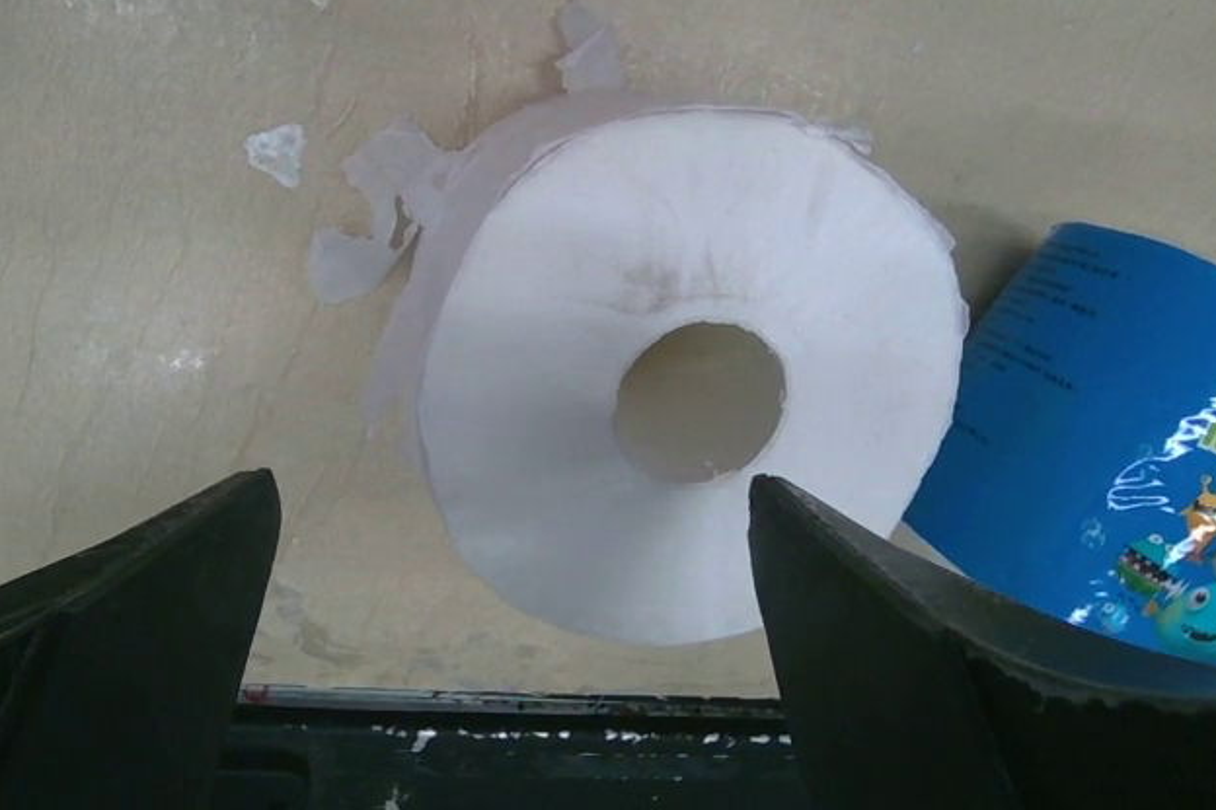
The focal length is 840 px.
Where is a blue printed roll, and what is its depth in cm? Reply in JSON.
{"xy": [1140, 497], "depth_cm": 20.0}
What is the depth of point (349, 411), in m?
0.261
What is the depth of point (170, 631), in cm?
10.3
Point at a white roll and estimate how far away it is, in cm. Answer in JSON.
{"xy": [630, 217], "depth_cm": 15.0}
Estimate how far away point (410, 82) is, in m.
0.233
